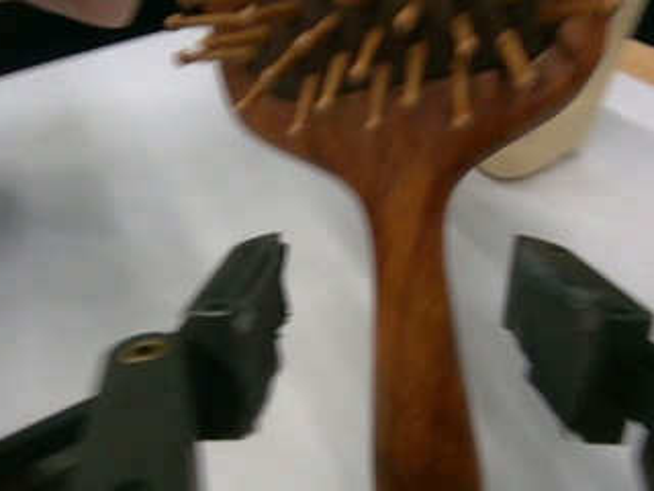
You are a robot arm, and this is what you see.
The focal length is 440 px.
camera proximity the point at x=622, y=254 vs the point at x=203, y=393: the point at x=203, y=393
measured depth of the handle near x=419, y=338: 3.3in
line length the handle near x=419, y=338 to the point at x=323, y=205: 8.3in
